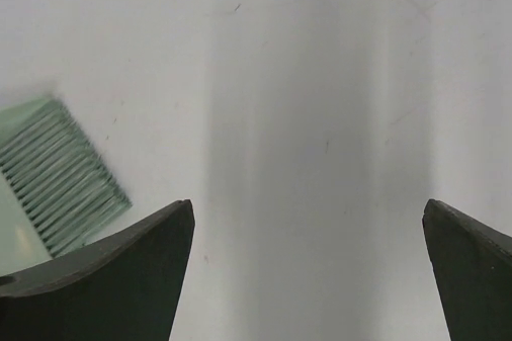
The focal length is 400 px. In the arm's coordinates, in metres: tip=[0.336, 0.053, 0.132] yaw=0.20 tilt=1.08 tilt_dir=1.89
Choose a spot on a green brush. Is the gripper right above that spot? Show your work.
Green brush: at (51, 193)
Spot straight below the gripper: (349, 222)
Gap right in the picture ≈ -0.235 m
Gap up in the picture ≈ 0.025 m
Picture right, in the arm's axes = (cos(yaw), sin(yaw)) = (cos(0.20), sin(0.20)) = (0.980, 0.199)
Picture up, in the arm's axes = (-sin(yaw), cos(yaw)) = (-0.199, 0.980)
Move = gap right × picture right + gap up × picture up = -0.235 × (0.980, 0.199) + 0.025 × (-0.199, 0.980) = (-0.235, -0.022) m
New position = tip + move = (0.336, 0.053) + (-0.235, -0.022) = (0.101, 0.031) m
Length of the move = √((-0.235)² + (-0.022)²) = 0.236 m
Lined up (within 0.02 m)? 0.236 ≥ 0.02, so no
